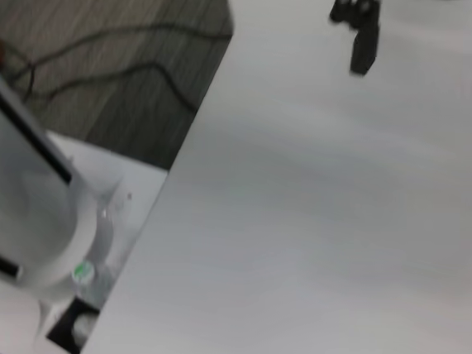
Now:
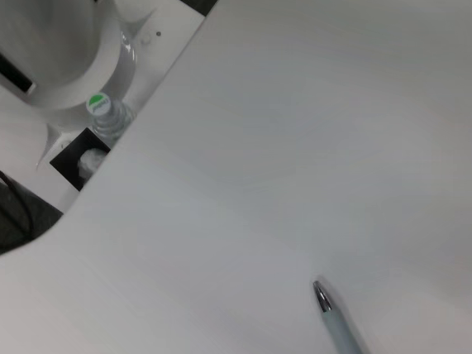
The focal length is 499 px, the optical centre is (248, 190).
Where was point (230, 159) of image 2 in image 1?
[197, 304]
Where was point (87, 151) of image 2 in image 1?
[79, 316]
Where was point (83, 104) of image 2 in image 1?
[69, 275]
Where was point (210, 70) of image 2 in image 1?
[168, 235]
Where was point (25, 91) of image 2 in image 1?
[13, 275]
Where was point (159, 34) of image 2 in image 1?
[130, 196]
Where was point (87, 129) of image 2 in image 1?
[76, 297]
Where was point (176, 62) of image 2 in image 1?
[139, 234]
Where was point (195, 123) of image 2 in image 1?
[163, 281]
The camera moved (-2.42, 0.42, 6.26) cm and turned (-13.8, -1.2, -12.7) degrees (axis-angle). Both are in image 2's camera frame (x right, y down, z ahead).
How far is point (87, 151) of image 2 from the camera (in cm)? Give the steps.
Same point in image 1: (79, 316)
Lens distortion: small
Without the rotation = (79, 316) rotated by (13.8, 1.2, 12.7) degrees = (84, 156)
Disparity in y = 156 - 151 = 5 px, too small to triangulate
Depth by eye: about 68.8 cm
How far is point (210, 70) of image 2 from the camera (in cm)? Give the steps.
Same point in image 1: (168, 235)
Lens distortion: small
Without the rotation = (168, 235) rotated by (13.8, 1.2, 12.7) degrees = (183, 97)
Disparity in x = 183 - 210 = -27 px
Pixels from centre = 183 - 248 = -65 px
Depth = (focal length * move right - pixels from centre * move ahead) / disparity = (499 * (-2.42) - (-65) * 6.26) / (-27) = (-1207.58 - (-406.9)) / (-27) = -800.68 / (-27) = 29.7 cm
